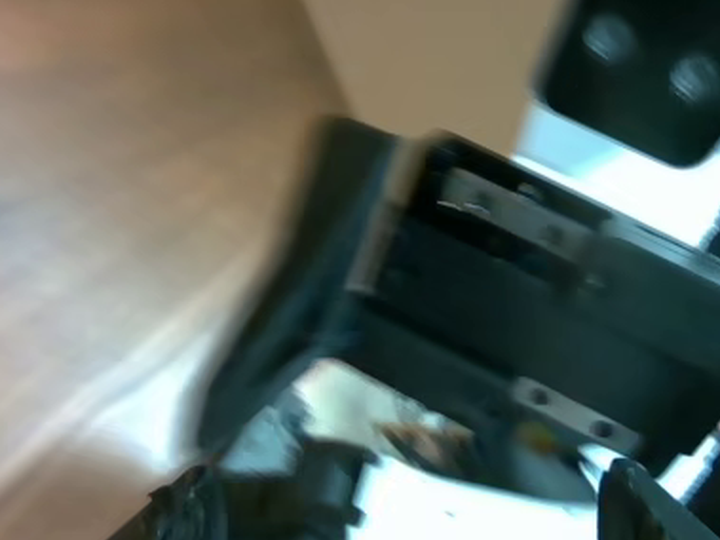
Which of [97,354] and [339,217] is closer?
[339,217]

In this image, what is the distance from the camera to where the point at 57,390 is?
0.456m

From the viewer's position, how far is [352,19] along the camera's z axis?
806mm

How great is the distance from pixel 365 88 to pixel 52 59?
429mm

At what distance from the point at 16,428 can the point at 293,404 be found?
243 mm

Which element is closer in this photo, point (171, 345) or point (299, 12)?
point (171, 345)

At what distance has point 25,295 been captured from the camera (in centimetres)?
45.0

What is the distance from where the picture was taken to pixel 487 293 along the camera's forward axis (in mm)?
154

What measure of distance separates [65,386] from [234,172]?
0.909 feet

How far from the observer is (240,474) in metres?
0.516

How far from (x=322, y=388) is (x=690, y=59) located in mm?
578

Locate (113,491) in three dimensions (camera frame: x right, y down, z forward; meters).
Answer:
(-0.182, 0.165, 0.477)

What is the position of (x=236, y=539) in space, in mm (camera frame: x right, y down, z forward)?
(-95, 210, 490)

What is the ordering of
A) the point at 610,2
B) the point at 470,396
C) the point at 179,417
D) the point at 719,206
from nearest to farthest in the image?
the point at 610,2 < the point at 470,396 < the point at 719,206 < the point at 179,417

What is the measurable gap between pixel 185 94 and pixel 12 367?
30.2cm

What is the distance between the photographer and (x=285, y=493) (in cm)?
46.1

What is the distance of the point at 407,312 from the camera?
165mm

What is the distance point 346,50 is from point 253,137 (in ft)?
0.751

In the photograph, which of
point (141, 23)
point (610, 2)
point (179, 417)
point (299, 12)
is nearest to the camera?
point (610, 2)

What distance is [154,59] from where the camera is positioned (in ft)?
1.935

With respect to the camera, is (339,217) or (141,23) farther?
(141,23)

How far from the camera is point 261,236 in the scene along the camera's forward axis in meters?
0.669

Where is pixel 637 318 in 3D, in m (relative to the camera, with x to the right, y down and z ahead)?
(0.065, 0.011, 0.138)
